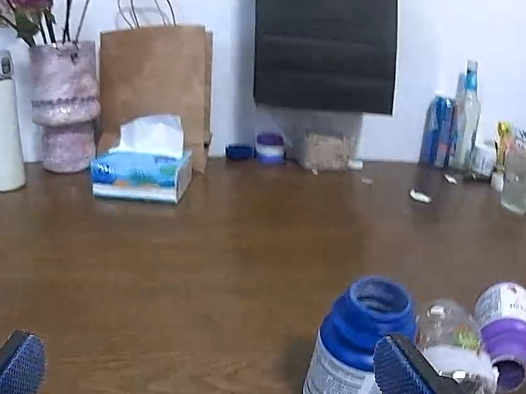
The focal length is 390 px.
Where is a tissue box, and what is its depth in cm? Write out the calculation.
Position in the image: (138, 176)
Edge pixels: (140, 153), (142, 200)
Apparent span = sqrt((142 - 140)**2 + (200 - 153)**2) = 47 px
Physical span ~ 7.1 cm
Distance from the camera = focal length * physical span / apparent span = 390 * 7.1 / 47 = 58.9 cm
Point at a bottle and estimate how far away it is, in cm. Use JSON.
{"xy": [469, 108], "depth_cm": 73.8}
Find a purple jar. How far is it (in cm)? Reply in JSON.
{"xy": [504, 310], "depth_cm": 24.8}
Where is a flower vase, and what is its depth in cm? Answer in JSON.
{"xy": [64, 80], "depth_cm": 61.1}
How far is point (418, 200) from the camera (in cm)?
61.2
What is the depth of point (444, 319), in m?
0.24
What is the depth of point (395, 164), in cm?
80.2
